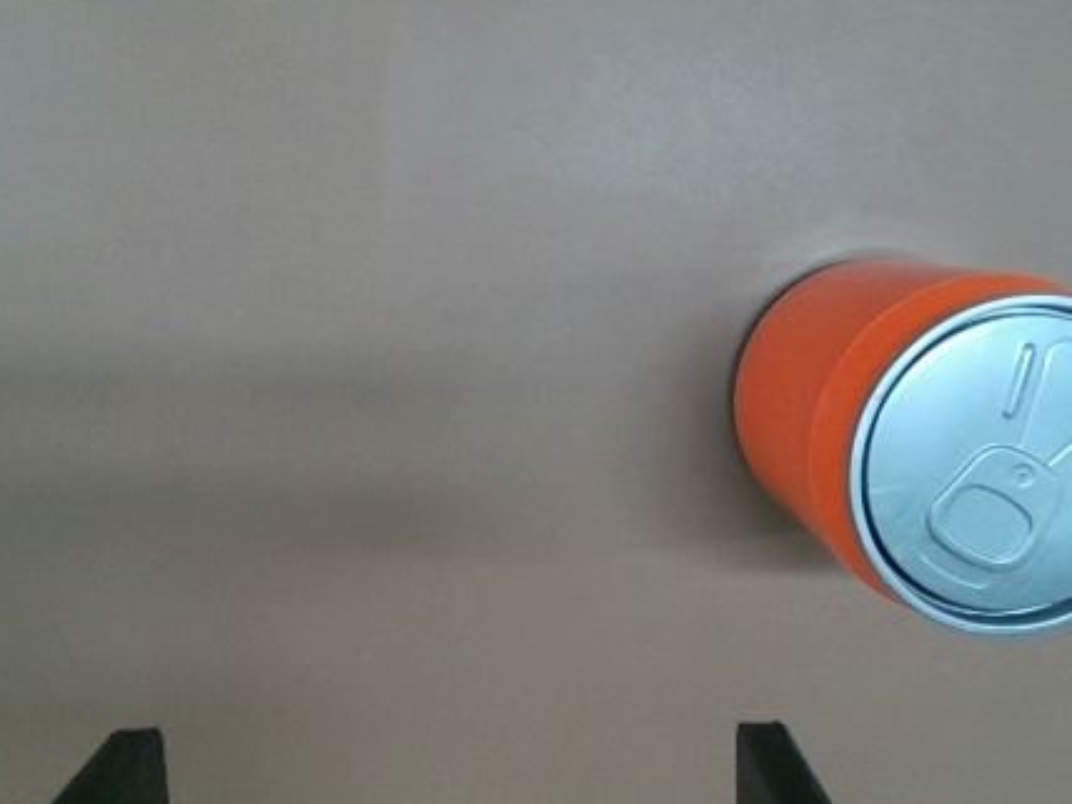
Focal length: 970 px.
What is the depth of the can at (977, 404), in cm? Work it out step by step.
Real size: about 16.1 cm
Endpoints: (884, 591), (1040, 280)
Size in the image = sqrt((1040 - 884)^2 + (591 - 280)^2) = 348 px
Distance from the camera = focal length * real size / size in the image = 970 * 16.1 / 348 = 44.9 cm
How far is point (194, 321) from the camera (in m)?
0.642
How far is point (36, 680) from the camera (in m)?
0.687
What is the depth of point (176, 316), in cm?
64.1
